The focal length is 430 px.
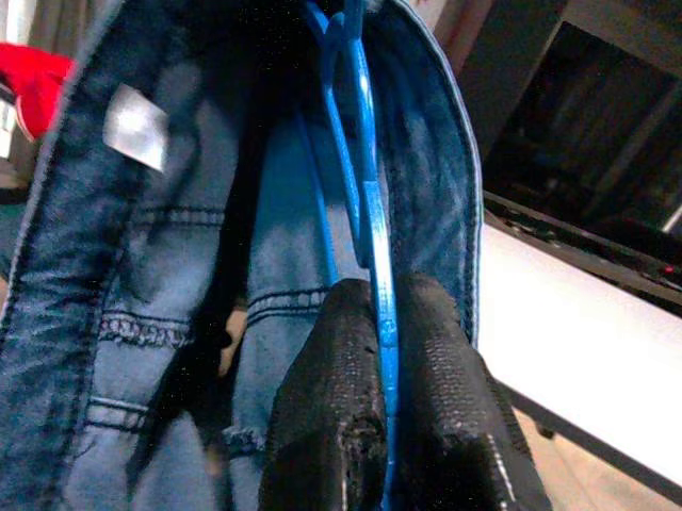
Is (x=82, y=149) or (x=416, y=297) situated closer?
(x=416, y=297)

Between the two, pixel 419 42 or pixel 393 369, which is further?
pixel 419 42

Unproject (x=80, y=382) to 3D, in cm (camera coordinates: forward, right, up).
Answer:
(17.0, -10.3, -5.3)

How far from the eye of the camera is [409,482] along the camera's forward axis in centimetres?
6.1

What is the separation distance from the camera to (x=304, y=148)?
17.5 cm

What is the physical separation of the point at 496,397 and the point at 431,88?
10.4 cm

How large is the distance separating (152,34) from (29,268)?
0.303 ft

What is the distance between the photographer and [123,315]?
0.182 meters

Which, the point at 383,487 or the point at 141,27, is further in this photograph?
the point at 141,27

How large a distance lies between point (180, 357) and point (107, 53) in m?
0.123

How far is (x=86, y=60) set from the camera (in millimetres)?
137

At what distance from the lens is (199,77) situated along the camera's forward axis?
173 mm

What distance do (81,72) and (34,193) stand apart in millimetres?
43

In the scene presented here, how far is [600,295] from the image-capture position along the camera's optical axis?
0.799 meters

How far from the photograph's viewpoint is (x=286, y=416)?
0.062 m

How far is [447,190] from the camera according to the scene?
0.139m

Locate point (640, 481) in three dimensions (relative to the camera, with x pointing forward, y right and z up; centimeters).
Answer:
(36.3, 25.2, -19.5)
